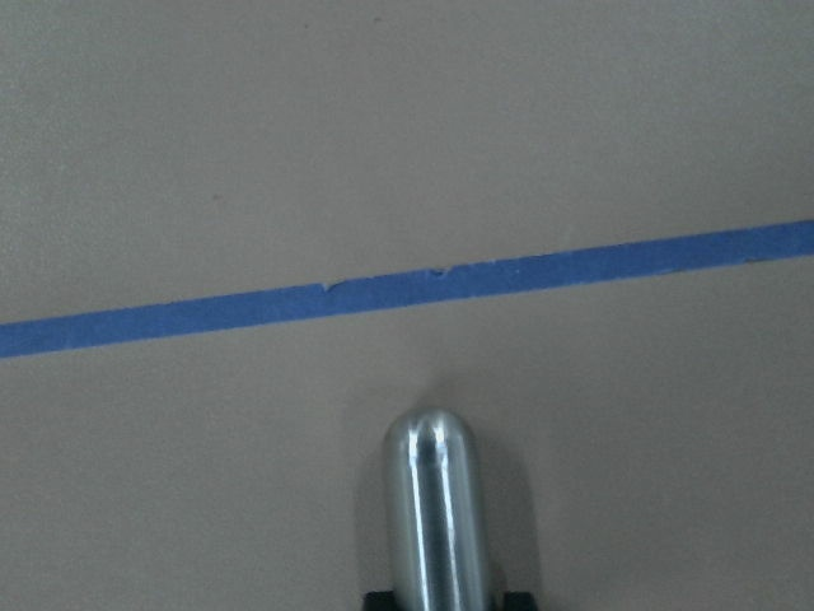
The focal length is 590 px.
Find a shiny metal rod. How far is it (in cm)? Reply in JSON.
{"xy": [439, 556], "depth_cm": 14.2}
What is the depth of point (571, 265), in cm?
16.3
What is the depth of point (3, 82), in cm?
17.6
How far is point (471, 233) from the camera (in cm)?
16.5
